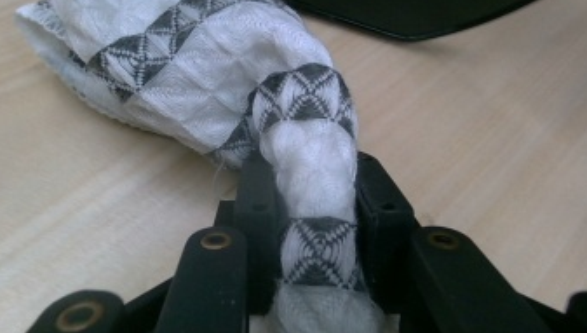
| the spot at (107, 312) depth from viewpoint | 5.6 cm |
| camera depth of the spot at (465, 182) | 14.7 cm |
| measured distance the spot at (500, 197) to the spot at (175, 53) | 13.1 cm |
